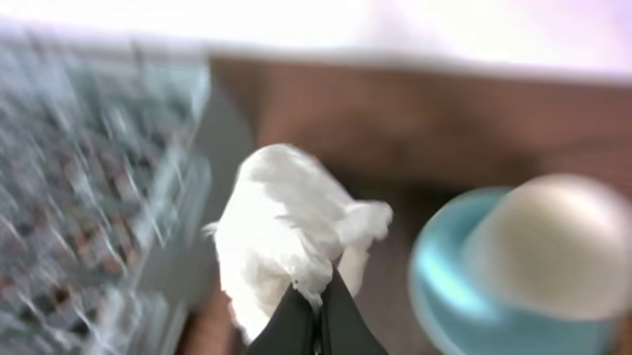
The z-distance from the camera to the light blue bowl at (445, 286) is 21.4 centimetres.
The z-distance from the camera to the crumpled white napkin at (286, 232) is 10.3 centimetres.
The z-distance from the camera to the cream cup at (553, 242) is 17.6 centimetres.
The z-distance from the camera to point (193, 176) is 22.4 centimetres.
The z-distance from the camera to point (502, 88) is 31.2 centimetres.
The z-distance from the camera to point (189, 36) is 36.4 centimetres.
